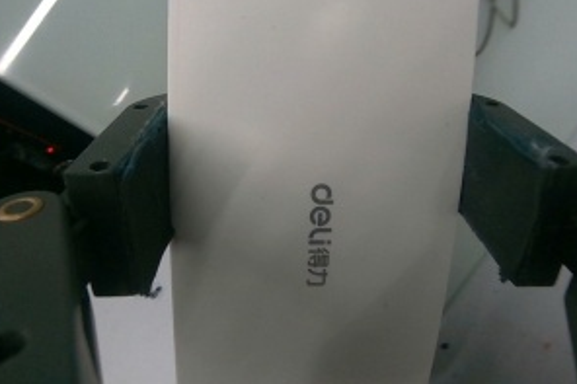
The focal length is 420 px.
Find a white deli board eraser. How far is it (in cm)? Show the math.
Pixel: (322, 4)
Opposite edges: (170, 150), (462, 150)
Apparent size = 462 - 170 = 292 px
True size ~ 6.0 cm
Depth = focal length * true size / apparent size = 420 * 6.0 / 292 = 8.6 cm
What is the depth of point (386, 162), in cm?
8.6
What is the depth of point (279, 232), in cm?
8.5
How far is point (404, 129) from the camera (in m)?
0.09
